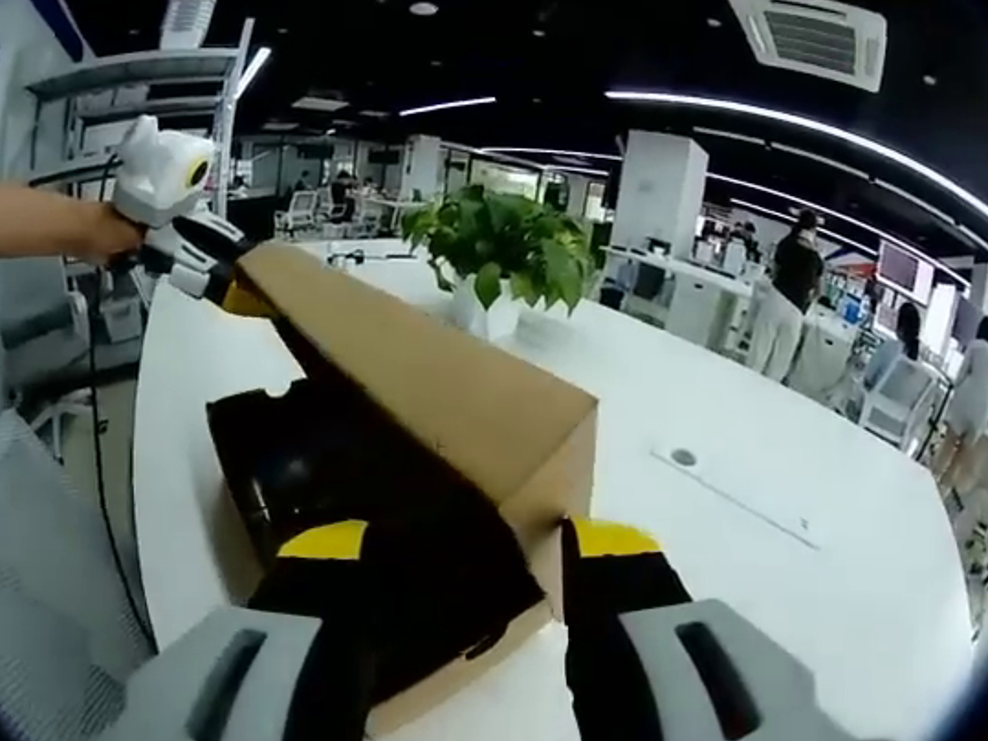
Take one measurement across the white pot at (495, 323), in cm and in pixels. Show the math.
Physical size ≈ 12.8 cm
Edges: (453, 304), (517, 314)
Size in pixels = √((517 − 453)² + (314 − 304)²) = 65 px
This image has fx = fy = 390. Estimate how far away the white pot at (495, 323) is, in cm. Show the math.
Distance = focal length × physical size ÷ size in pixels = 390 × 12.8 ÷ 65 = 76.8 cm
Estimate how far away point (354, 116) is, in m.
5.684
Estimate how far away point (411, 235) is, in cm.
70.2
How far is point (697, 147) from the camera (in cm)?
426.2
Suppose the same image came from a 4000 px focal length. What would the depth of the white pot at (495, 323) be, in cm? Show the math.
Distance = focal length × physical size ÷ size in pixels = 4000 × 12.8 ÷ 65 = 787.7 cm
